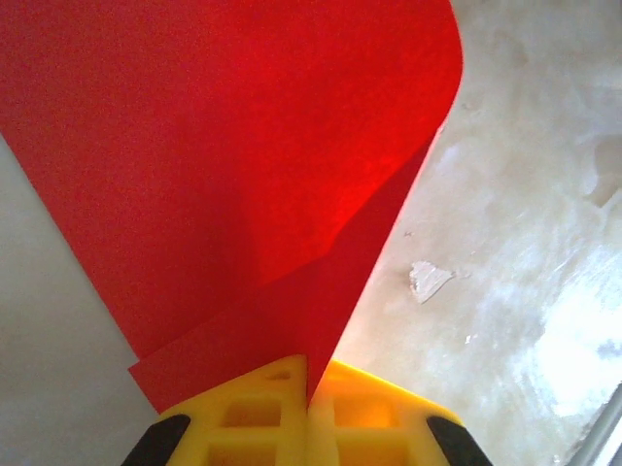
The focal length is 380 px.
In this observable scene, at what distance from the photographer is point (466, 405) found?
13.1cm

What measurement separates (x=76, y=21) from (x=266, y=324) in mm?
83

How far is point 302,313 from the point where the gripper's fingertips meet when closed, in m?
0.016

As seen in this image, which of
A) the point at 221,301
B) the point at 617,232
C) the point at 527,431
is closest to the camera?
the point at 221,301

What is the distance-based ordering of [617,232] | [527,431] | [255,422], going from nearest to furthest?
[255,422] < [527,431] < [617,232]

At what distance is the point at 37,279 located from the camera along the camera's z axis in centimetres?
8.3

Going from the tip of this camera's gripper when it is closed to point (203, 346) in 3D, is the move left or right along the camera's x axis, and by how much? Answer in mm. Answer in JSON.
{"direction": "left", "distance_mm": 25}

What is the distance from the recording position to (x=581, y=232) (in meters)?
0.156

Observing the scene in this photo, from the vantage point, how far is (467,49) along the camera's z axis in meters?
0.132

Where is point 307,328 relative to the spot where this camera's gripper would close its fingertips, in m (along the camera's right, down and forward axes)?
(0.000, -0.010, 0.006)

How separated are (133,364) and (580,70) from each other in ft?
0.639

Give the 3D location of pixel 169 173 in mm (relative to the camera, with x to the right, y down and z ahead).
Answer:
(-32, -15, 91)

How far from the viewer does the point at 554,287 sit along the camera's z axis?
0.149m

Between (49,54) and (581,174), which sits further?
(581,174)

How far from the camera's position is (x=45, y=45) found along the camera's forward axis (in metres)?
0.082

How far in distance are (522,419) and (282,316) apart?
10.9cm

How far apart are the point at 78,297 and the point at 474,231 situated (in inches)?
4.77

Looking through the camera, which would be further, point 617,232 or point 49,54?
point 617,232

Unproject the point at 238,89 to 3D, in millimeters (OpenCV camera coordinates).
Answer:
(-17, -38, 98)

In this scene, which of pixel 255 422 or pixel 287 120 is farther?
pixel 287 120

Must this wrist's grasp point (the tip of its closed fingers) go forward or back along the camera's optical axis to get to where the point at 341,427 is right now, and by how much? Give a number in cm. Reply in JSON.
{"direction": "back", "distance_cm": 3.3}

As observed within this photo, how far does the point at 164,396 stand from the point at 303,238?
52 mm

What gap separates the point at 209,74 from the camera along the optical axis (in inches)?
3.74

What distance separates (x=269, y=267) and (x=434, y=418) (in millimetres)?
52

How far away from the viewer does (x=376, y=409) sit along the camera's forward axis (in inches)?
2.82

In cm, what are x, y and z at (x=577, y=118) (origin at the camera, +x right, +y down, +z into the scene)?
(11.2, -4.8, 15.5)

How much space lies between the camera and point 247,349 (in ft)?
0.315
